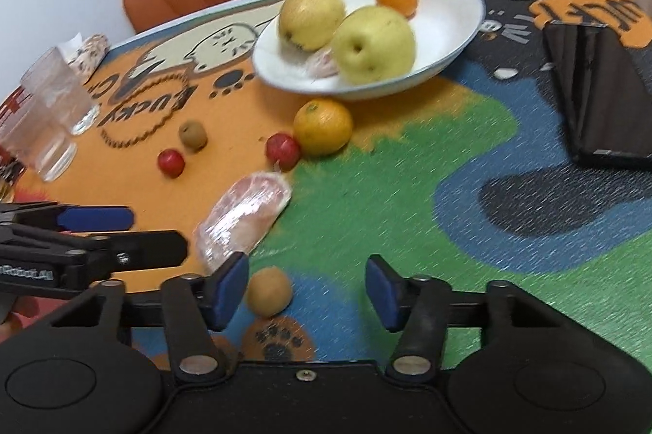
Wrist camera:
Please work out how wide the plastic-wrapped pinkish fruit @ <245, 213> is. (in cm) ~3.8cm
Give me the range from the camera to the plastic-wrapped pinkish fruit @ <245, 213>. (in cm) ~23.0cm
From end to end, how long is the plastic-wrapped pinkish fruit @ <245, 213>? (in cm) ~7.7cm
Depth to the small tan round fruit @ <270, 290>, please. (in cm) ~18.7cm
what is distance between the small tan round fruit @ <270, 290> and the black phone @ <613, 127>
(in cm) ~23.6cm
